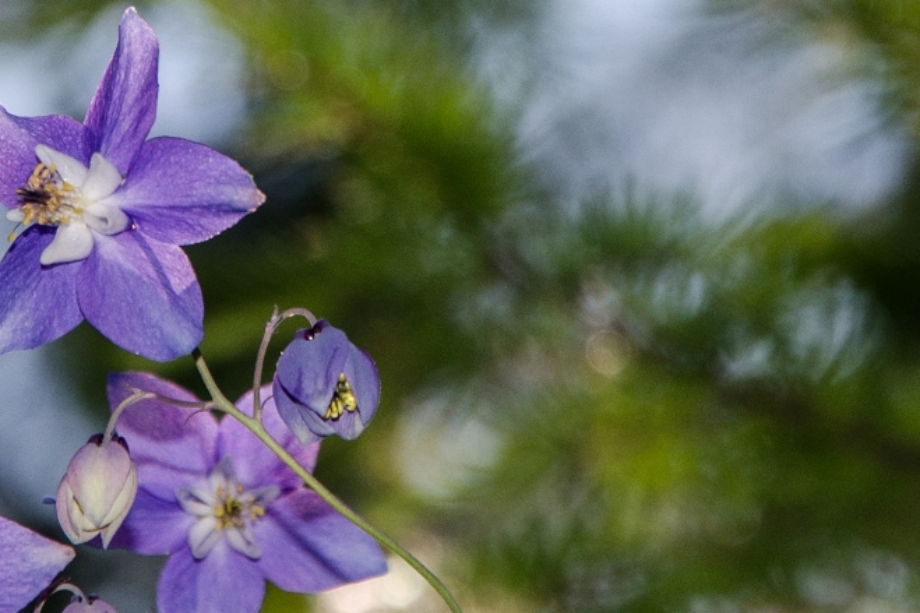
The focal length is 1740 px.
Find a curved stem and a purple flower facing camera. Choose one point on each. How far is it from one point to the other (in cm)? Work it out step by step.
Curved stem: at (363, 527), depth ≈ 18.3 cm
Purple flower facing camera: at (105, 215), depth ≈ 21.4 cm
Difference in the image plane ≈ 4.8 cm
Depth difference = 21.4 − 18.3 = 3.1 cm
Distance = √(difference in the image plane² + depth difference²) = √(4.8² + 3.1²) = 5.7 cm
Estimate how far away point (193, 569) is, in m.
0.22
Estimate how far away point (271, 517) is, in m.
0.23
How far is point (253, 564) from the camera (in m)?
0.23
